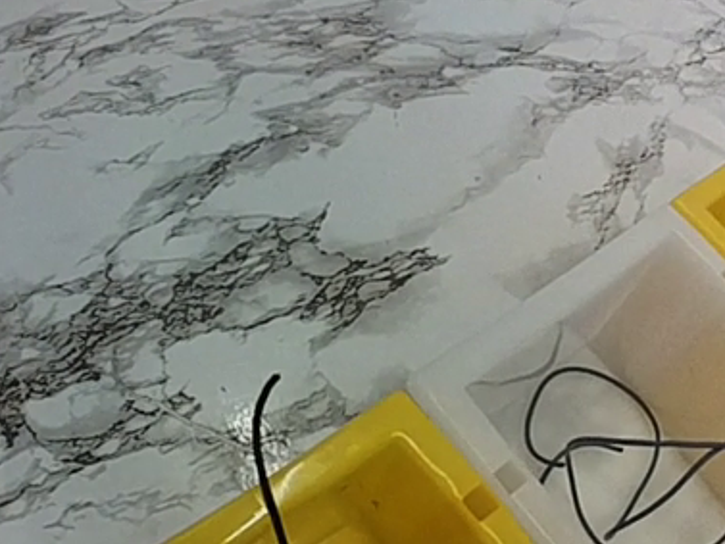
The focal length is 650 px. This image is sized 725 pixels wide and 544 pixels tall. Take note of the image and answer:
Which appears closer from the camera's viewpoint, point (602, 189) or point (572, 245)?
point (572, 245)

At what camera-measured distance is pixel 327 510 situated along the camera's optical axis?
15.2cm

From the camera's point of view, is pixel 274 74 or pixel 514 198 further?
pixel 274 74

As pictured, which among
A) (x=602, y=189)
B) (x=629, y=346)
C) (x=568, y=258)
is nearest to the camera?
(x=629, y=346)

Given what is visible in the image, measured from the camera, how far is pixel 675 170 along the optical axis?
34.2 centimetres

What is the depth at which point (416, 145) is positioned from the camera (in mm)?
322

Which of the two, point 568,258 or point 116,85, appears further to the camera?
point 116,85

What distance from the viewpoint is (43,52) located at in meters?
0.340

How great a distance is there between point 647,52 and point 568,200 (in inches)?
7.29

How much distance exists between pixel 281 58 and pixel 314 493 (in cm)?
27.3

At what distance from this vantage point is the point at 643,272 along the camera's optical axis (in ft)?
0.663

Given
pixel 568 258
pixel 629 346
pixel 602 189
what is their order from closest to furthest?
pixel 629 346 → pixel 568 258 → pixel 602 189

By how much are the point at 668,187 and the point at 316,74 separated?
0.203 meters

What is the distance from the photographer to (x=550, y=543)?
13.9cm

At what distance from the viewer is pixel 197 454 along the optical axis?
21.9 cm

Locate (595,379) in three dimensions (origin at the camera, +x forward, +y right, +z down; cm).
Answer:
(25.2, 9.5, 4.3)

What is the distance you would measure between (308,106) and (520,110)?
117 millimetres

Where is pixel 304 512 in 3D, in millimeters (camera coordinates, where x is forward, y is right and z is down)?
(143, -13, 56)

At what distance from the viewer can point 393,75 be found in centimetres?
35.3

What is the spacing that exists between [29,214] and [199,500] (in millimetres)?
156

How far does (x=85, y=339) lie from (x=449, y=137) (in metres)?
0.201

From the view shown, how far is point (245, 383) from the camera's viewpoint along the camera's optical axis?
237mm

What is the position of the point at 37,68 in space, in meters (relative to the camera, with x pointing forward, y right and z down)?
(0.332, -0.186, -0.121)
